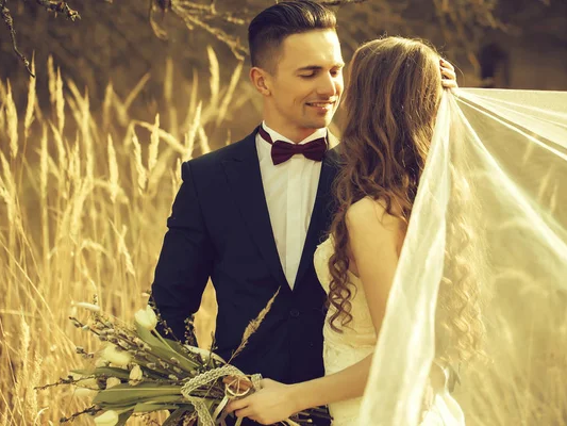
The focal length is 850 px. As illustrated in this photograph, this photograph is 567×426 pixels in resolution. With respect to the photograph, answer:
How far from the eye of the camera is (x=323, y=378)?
2.04 metres

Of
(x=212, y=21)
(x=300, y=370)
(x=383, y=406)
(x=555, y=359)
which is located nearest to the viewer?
(x=383, y=406)

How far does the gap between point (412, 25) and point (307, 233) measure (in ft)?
12.0

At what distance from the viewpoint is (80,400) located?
3070 millimetres

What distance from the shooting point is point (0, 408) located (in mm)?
3111

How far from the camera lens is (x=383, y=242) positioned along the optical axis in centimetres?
190

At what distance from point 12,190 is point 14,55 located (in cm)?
278

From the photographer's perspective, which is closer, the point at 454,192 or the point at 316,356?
the point at 454,192

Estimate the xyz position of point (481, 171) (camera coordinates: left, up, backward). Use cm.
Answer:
(-43, 9, -186)

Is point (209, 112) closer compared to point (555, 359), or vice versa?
point (555, 359)

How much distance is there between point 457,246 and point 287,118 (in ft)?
3.21

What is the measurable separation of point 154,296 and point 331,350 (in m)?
0.63

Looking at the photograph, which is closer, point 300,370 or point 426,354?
point 426,354

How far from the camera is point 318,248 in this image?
2.18 meters

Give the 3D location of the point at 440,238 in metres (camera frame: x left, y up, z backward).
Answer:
(-0.31, -0.05, -1.70)

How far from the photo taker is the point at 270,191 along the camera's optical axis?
8.49 ft

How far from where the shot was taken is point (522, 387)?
1.86 meters

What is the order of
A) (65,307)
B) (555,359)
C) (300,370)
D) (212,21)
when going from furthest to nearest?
(212,21)
(65,307)
(300,370)
(555,359)

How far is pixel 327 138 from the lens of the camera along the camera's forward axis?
260cm

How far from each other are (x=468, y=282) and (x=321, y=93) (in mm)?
929

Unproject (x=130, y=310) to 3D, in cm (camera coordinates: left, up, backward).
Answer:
(60, -38, -332)

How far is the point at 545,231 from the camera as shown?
6.05 feet

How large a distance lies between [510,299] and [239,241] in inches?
35.0
